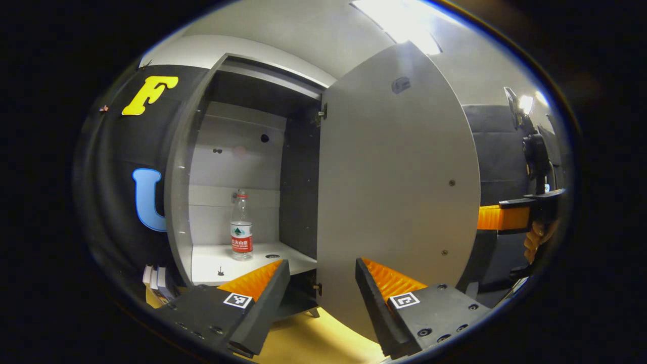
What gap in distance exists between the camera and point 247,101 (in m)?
0.499

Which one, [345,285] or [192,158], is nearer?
[345,285]

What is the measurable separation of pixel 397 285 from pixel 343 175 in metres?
0.308

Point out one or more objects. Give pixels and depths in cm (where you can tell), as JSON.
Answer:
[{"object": "cabinet door", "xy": [397, 197], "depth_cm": 27.1}, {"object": "yellowish tabletop", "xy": [308, 341]}, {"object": "pale shelf", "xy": [237, 260], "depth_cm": 37.0}]

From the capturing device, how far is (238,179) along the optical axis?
0.545 m

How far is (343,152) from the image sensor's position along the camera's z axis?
37.8 cm

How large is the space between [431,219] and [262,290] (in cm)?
25.9

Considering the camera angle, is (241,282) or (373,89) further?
(373,89)

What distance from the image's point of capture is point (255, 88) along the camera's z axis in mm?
401

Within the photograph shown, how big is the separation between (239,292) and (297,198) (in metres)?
0.461

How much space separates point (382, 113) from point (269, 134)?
489mm

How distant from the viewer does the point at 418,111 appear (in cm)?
23.8

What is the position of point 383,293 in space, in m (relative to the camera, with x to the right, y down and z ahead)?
(0.040, 0.082, 0.077)

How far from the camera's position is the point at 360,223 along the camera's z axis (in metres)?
0.326

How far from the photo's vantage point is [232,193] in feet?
1.700

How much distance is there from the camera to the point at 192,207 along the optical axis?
1.388 ft

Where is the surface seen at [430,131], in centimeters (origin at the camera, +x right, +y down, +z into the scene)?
(18.9, -10.4, 22.3)

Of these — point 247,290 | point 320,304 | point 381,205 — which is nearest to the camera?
point 247,290
